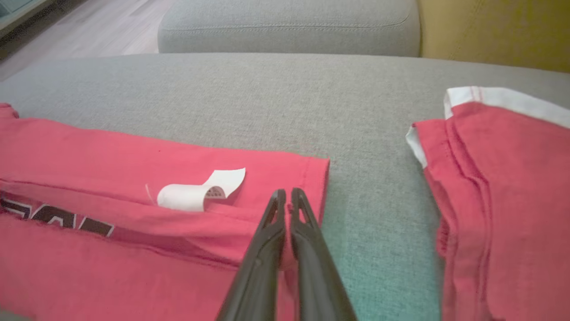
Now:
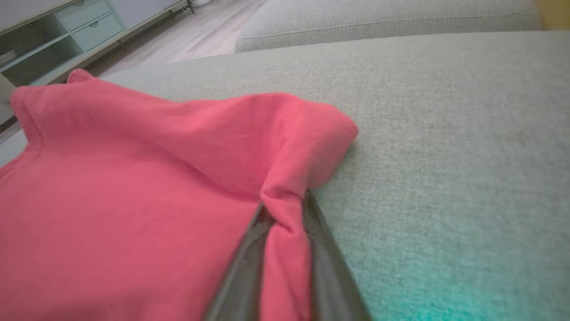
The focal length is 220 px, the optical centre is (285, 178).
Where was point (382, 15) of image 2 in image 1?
[282, 19]
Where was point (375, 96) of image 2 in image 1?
[201, 131]
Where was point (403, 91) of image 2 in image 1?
[218, 128]
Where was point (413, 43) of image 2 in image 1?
[260, 74]
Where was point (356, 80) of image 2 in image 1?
[199, 113]
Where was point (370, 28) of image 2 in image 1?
[272, 31]
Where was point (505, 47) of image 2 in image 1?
[311, 86]
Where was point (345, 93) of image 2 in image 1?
[185, 126]
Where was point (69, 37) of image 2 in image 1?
out of view
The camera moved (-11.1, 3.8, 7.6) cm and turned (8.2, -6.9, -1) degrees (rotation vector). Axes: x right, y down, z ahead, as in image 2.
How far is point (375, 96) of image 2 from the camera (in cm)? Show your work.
Same point in image 1: (201, 131)
Lens distortion: small
With the camera's turn undone = (201, 131) rotated by (-8.2, 6.9, 1) degrees = (232, 163)
Disparity in x = 232 - 375 = -143 px
Pixels from centre = 232 - 285 = -53 px
Depth = (focal length × move right - pixels from centre × move ahead) / disparity = (220 × (-11.1) - (-53) × 7.6) / (-143) = (-2442 - (-402.8)) / (-143) = -2039.2 / (-143) = 14.3 cm
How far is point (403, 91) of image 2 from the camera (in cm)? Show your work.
Same point in image 1: (218, 128)
Lens distortion: small
With the camera's turn undone = (218, 128) rotated by (-8.2, 6.9, 1) degrees = (248, 160)
Disparity in x = 248 - 403 = -155 px
Pixels from centre = 248 - 285 = -37 px
Depth = (focal length × move right - pixels from centre × move ahead) / disparity = (220 × (-11.1) - (-37) × 7.6) / (-155) = (-2442 - (-281.2)) / (-155) = -2160.8 / (-155) = 13.9 cm
